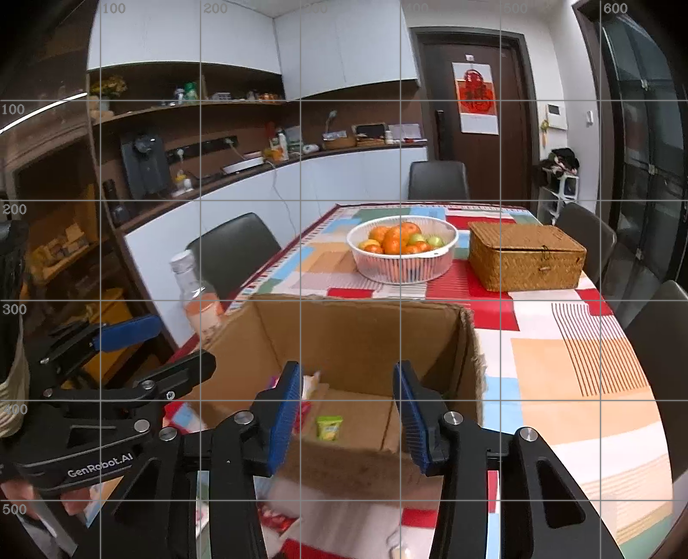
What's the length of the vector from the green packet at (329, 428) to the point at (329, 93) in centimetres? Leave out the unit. 219
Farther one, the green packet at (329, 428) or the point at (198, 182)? point at (198, 182)
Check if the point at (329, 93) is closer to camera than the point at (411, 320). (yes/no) no
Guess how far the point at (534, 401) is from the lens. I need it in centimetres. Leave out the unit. 26
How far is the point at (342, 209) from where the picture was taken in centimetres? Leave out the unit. 114
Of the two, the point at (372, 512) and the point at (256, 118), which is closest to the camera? point at (372, 512)
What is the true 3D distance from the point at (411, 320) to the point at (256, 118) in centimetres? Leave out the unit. 228
